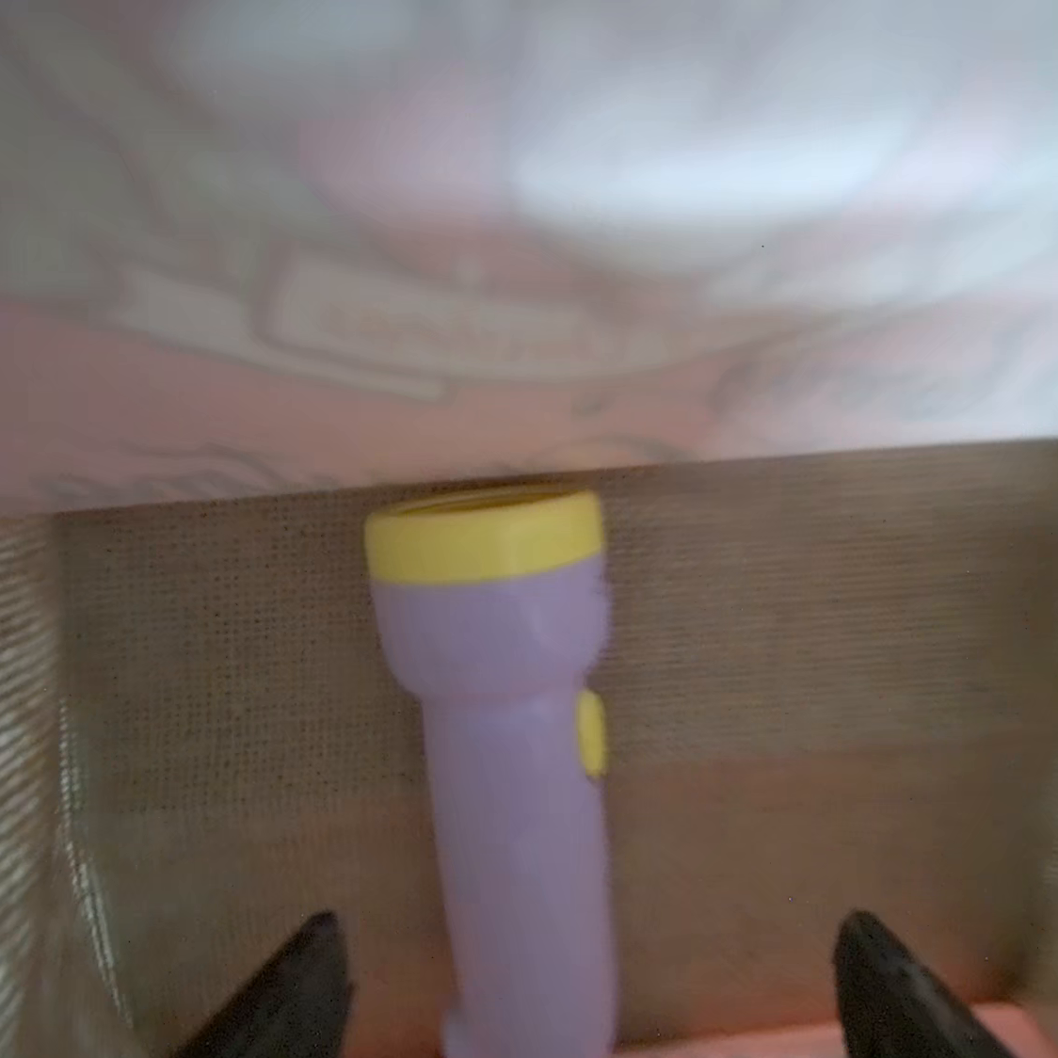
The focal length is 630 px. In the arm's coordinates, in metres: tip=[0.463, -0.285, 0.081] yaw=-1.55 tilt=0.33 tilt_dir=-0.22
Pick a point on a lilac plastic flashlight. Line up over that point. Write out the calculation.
Lilac plastic flashlight: at (484, 562)
Going straight down, the gripper lands at: (572, 795)
Offset right in the picture ≈ -0.017 m
Offset up in the picture ≈ 0.048 m
Picture right, in the arm's axes = (cos(yaw), sin(yaw)) = (cos(-1.55), sin(-1.55)) = (0.021, -1.000)
Picture up, in the arm's axes = (-sin(yaw), cos(yaw)) = (1.000, 0.021)
Move = offset right × picture right + offset up × picture up = -0.017 × (0.021, -1.000) + 0.048 × (1.000, 0.021) = (0.048, 0.018) m
Target = tip + move = (0.463, -0.285) + (0.048, 0.018) = (0.511, -0.267) m
Length of the move = √(0.048² + 0.018²) = 0.051 m
Lined up already (within 0.02 m)? 0.051 ≥ 0.02, so no
